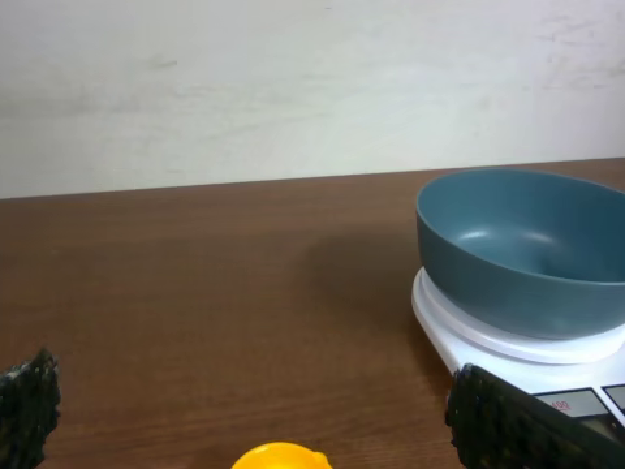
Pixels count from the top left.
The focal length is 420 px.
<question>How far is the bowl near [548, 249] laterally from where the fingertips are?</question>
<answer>right by 24.6 centimeters</answer>
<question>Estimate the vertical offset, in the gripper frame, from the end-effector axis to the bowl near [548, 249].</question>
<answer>down by 9.7 centimeters</answer>
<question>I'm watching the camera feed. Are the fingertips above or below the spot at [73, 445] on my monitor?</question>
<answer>above</answer>
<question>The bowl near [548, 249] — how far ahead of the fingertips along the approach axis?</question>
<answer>about 24.7 centimeters</answer>
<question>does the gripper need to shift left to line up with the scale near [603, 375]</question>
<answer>no</answer>
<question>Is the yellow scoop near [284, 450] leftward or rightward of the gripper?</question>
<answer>right</answer>
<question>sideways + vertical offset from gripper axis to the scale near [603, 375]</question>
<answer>right by 22.5 centimeters; down by 13.1 centimeters</answer>
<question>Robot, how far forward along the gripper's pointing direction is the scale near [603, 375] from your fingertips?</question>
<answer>about 13.6 centimeters</answer>
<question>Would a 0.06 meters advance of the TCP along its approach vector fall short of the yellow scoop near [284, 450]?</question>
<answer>yes</answer>
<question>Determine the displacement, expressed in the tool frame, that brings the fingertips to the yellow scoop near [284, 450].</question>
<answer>right by 1.3 centimeters; down by 12.9 centimeters; forward by 8.0 centimeters</answer>
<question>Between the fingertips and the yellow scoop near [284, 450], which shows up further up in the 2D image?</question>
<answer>the fingertips</answer>
